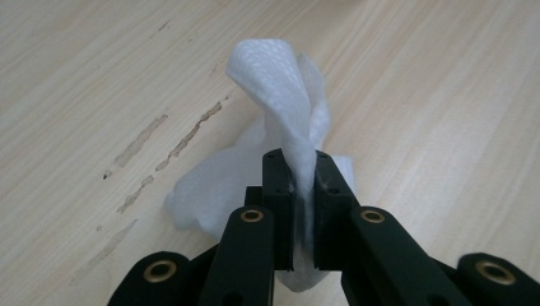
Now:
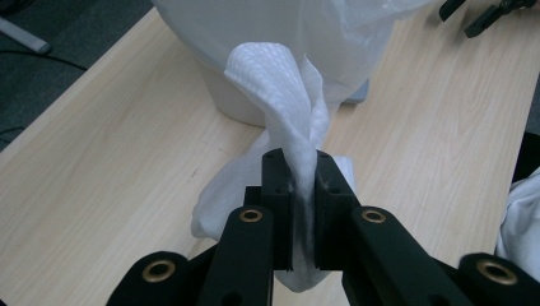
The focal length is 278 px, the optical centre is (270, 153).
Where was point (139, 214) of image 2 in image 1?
[62, 75]
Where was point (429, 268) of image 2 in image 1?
on the gripper
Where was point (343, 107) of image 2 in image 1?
out of view
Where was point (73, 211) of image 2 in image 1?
out of view
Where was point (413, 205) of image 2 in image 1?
[527, 119]
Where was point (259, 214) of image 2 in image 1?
on the gripper
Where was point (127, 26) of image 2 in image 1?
out of view
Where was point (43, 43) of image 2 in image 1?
out of view
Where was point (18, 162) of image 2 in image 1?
out of view
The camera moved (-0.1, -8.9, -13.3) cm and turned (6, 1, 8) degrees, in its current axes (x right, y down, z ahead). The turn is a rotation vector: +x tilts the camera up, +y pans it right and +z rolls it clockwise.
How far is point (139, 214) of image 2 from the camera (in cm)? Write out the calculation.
In image 1: (62, 75)
Lens distortion: small
With the camera's turn undone = (62, 75) rotated by (-6, -1, -8) degrees = (51, 134)
Disparity in x = 51 − 139 = -88 px
Pixels from centre = 51 − 270 = -219 px
Depth = (focal length × move right − pixels from centre × move ahead) / disparity = (278 × (-0.1) − (-219) × (-13.3)) / (-88) = (-27.8 − 2912.7) / (-88) = -2940.5 / (-88) = 33.4 cm
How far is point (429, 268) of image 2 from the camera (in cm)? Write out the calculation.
In image 1: it moves with the camera, so can't triangulate
Depth ≈ 5.3 cm
